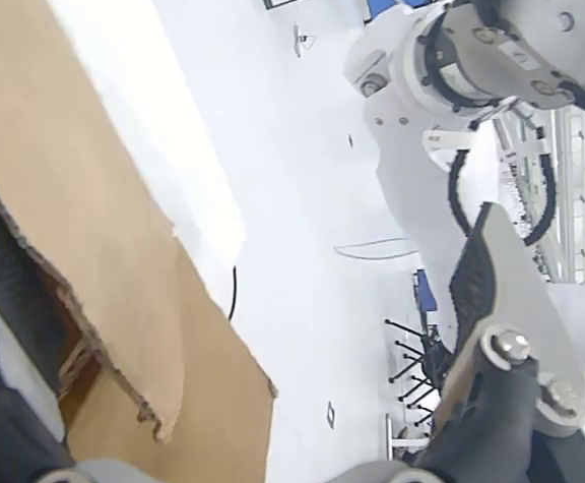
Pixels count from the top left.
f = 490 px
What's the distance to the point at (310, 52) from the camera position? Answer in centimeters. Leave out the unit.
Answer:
342.4
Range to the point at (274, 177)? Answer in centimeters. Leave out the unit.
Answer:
263.3
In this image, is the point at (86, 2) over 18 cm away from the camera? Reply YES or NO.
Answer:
YES
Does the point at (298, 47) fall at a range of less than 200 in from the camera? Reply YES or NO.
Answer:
YES
